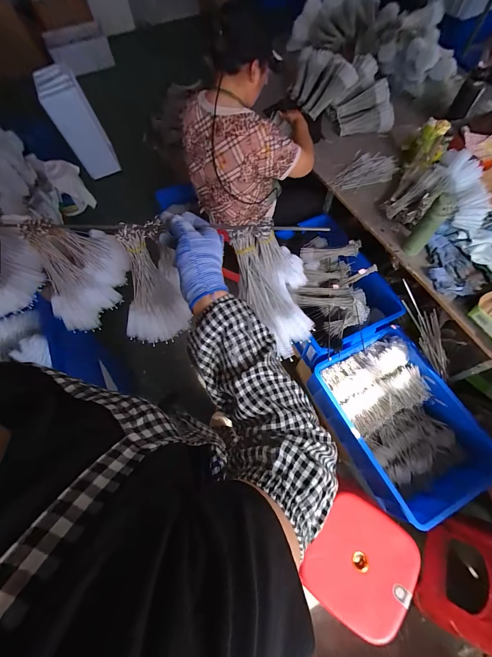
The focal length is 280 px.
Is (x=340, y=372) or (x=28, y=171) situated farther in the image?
(x=28, y=171)

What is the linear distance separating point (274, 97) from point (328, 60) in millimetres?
257

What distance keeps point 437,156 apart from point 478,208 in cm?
35.2

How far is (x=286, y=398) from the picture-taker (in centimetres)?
31.6

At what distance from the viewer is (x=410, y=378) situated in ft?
3.454

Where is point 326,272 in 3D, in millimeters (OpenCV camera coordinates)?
(329, -228, 1127)

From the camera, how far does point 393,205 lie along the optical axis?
1.003m

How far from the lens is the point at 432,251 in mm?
951

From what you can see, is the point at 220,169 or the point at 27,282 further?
the point at 220,169

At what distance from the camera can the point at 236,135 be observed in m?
0.876

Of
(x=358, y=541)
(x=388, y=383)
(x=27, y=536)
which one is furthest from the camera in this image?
(x=388, y=383)

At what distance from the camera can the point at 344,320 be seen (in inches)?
40.95

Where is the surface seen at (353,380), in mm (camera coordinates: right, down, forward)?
(412, 200, 1057)

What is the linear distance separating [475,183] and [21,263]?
4.252ft

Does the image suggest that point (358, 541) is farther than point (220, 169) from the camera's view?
No

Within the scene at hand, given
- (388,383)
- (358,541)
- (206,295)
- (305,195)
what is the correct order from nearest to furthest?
1. (206,295)
2. (358,541)
3. (388,383)
4. (305,195)

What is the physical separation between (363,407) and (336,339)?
28.6 cm

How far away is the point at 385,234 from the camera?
3.414ft

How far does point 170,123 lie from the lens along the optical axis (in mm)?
1396

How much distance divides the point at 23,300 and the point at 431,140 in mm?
1375

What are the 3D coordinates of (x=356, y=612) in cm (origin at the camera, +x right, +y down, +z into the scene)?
(29.0, 74.3, 72.2)

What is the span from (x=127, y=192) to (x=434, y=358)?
6.736 feet

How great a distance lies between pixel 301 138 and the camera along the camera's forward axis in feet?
3.632
